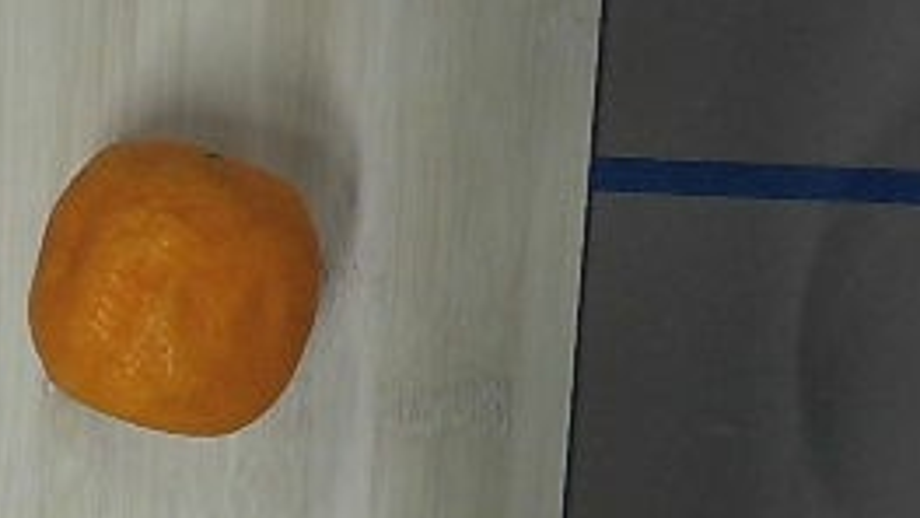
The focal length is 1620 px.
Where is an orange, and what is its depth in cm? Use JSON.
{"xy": [176, 288], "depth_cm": 38.9}
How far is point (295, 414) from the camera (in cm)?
46.4
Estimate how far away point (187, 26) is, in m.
0.448
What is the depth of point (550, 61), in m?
0.446
